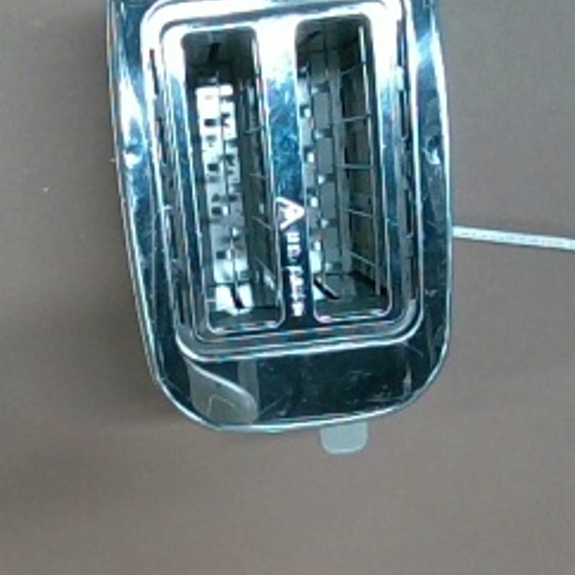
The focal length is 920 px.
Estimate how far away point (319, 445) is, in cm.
64.5
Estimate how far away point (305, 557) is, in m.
0.664
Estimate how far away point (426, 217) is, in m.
0.437
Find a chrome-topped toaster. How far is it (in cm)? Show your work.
Position in the image: (286, 291)
Edge pixels: (119, 172), (448, 149)
Size in the image = sqrt((448 - 119)^2 + (172 - 149)^2) = 330 px
True size ≈ 15.4 cm
Distance = focal length * true size / size in the image = 920 * 15.4 / 330 = 42.9 cm
